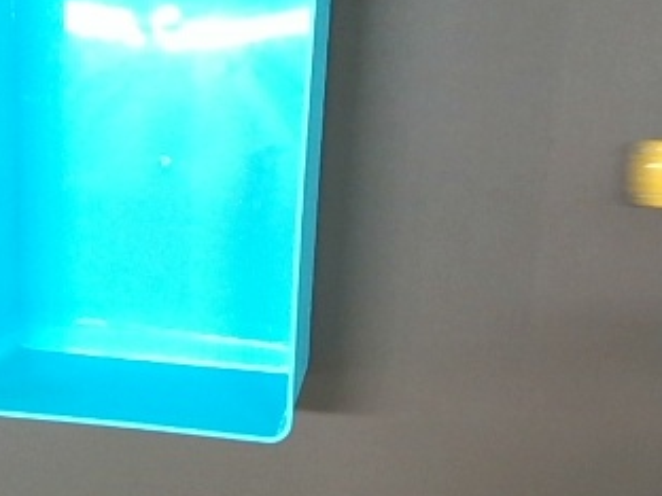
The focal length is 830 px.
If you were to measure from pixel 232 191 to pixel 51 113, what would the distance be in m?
0.138

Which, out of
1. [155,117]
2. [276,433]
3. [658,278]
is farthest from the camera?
[155,117]

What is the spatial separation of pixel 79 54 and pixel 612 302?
41.9cm

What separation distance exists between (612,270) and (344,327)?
0.203m

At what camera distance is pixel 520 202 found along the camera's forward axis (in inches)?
22.94

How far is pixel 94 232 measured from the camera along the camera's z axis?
2.086 ft

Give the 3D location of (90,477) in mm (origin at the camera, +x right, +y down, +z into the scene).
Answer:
(-184, 180, 673)

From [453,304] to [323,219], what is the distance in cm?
11.3

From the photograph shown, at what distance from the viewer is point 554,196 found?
1.895ft

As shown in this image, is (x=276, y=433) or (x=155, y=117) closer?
(x=276, y=433)

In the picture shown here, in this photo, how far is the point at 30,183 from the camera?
636 millimetres

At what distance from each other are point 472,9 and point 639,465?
0.363 metres

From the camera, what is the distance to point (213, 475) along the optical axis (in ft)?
2.155

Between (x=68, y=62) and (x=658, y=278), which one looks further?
(x=68, y=62)

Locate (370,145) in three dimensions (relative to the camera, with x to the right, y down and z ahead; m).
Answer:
(0.030, -0.073, 0.594)

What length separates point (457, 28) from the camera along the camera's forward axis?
1.870 feet

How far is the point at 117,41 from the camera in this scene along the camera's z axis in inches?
23.99

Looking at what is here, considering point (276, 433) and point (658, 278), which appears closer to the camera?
point (276, 433)

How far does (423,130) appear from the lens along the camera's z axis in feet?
1.922

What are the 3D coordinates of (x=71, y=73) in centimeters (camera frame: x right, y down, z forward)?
(-17.9, -12.3, 61.8)

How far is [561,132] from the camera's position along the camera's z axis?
1.870 feet

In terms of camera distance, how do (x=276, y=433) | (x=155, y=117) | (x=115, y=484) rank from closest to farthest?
(x=276, y=433) → (x=155, y=117) → (x=115, y=484)

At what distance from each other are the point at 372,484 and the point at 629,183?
0.988ft
